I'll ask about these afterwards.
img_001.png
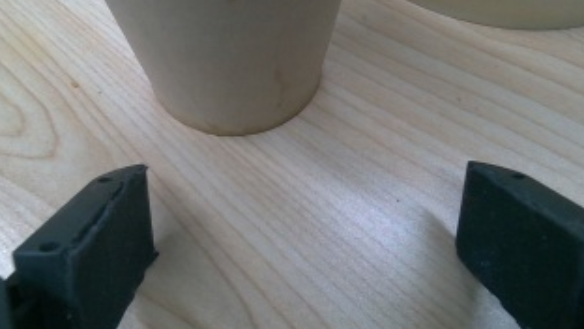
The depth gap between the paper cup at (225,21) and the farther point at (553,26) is 7 cm.
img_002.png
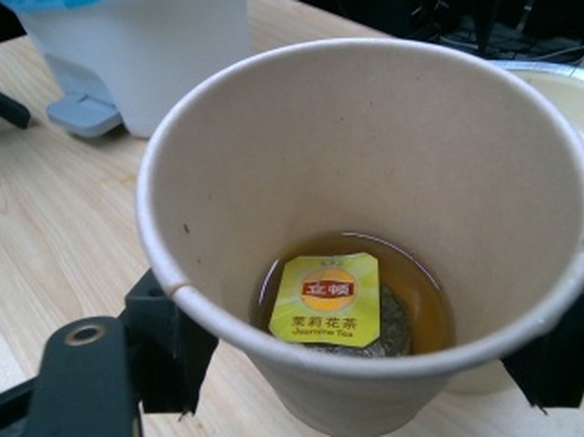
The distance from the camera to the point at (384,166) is 11 cm.
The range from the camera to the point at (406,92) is 9 cm.
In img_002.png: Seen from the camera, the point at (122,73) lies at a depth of 33 cm.
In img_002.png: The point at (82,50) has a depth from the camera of 32 cm.
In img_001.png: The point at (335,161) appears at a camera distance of 12 cm.
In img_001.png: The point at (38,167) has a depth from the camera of 11 cm.
